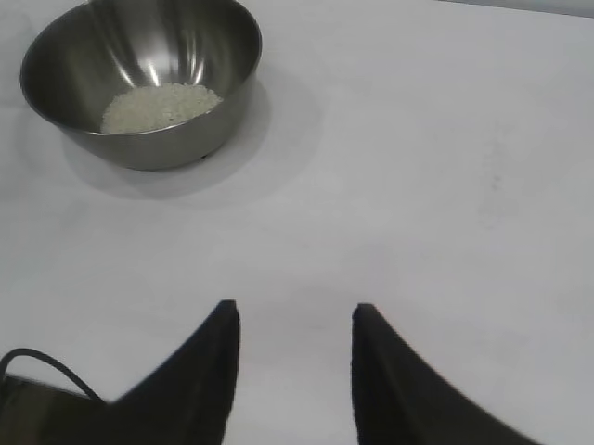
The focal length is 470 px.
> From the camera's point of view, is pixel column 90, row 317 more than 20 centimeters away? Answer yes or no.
Yes
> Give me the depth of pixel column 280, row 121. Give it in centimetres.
Maybe 43.1 centimeters.
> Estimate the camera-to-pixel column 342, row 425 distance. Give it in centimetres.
Approximately 28.3 centimeters.
